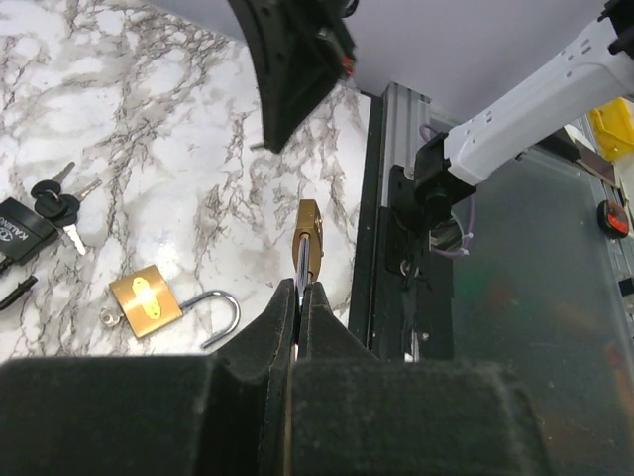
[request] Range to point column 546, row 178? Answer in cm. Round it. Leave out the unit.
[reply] 80
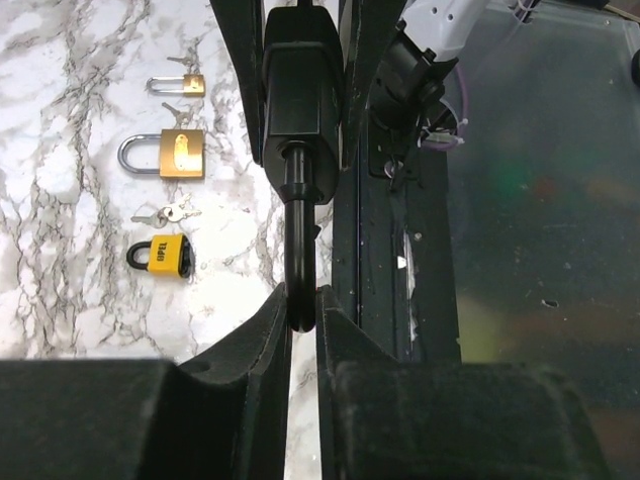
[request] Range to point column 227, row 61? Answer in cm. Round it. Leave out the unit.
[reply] 56
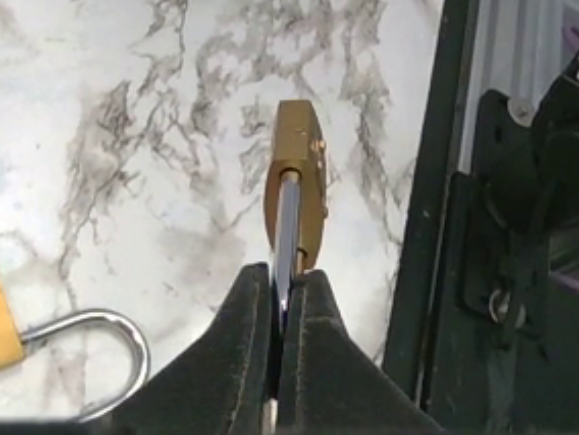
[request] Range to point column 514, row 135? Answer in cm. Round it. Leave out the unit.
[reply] 62
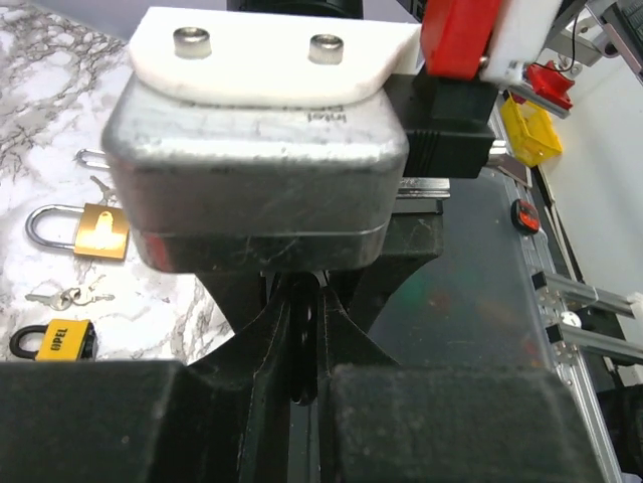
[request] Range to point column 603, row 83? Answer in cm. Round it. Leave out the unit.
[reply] 244
